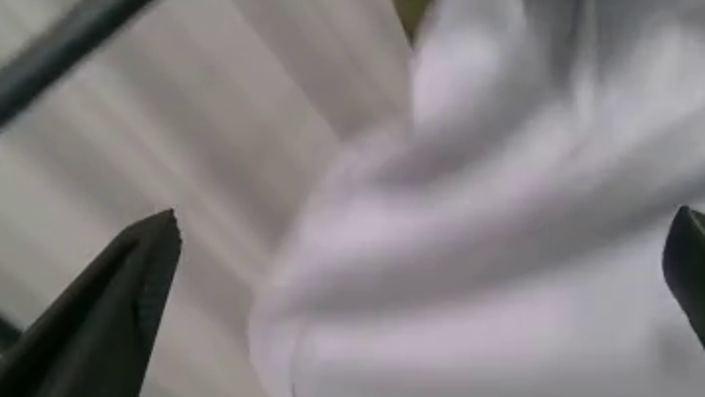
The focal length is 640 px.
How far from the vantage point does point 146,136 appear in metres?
1.00

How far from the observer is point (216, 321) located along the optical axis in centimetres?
114.5

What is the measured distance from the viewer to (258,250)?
3.729ft

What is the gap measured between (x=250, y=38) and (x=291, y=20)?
2.89 inches

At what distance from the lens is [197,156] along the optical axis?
41.19 inches

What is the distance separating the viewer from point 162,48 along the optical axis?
97.0 centimetres

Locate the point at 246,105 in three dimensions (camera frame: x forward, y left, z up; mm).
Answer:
(1057, 172, 150)

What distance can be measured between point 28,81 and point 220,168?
28.00 inches

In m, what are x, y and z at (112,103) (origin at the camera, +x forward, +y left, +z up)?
(0.965, 0.355, 0.140)

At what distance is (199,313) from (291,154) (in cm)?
32.7

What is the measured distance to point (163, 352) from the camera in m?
1.11

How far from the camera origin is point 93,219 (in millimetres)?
1003

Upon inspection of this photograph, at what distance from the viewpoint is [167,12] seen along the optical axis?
0.95 m

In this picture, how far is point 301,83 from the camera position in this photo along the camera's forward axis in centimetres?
108.6

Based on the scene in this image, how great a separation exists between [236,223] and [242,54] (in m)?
0.28

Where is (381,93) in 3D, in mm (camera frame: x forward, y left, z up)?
(1152, -54, 185)

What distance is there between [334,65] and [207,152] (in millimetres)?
259
